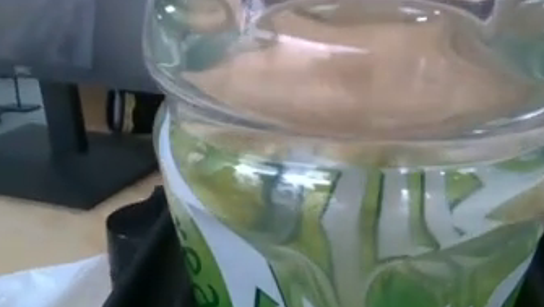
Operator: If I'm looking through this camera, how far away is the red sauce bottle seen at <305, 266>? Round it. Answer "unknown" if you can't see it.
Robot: unknown
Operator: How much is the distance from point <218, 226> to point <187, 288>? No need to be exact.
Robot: 21 mm
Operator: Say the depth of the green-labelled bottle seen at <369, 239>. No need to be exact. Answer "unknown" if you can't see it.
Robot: Estimated at 68 mm.
